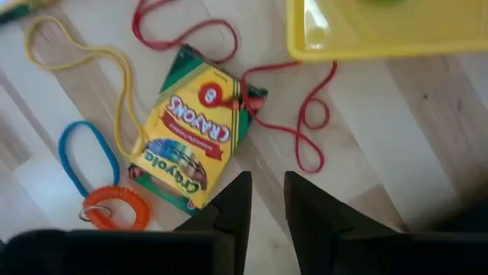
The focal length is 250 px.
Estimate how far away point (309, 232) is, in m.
0.075
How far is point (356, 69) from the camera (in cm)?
18.0
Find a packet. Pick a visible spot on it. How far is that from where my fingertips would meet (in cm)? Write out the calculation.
Where the fingertips would meet: at (268, 180), depth: about 10.9 cm
Packet: at (199, 119), depth: about 17.8 cm
Ahead = object depth - fingertip depth = 17.8 - 10.9 = 6.9 cm
Right of the fingertips: about -4.3 cm
Down from the fingertips: about -3.2 cm
Distance = sqrt(ahead^2 + right^2 + down^2) = sqrt(6.9^2 + (-4.3)^2 + (-3.2)^2) = 8.7 cm
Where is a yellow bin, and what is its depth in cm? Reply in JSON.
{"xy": [338, 29], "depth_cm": 17.3}
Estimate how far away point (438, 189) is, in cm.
18.8
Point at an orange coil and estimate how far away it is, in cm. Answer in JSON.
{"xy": [105, 193], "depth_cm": 20.4}
